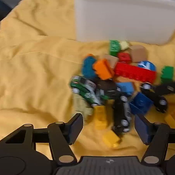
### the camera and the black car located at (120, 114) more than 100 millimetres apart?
Yes.

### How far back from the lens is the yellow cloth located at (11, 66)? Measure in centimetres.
25.8 centimetres.

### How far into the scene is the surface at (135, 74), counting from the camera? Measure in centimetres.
23.8 centimetres.

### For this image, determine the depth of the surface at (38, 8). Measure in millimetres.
371 millimetres.

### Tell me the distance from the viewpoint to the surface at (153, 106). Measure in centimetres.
21.7 centimetres.

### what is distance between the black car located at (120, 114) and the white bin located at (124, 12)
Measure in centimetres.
18.1 centimetres.

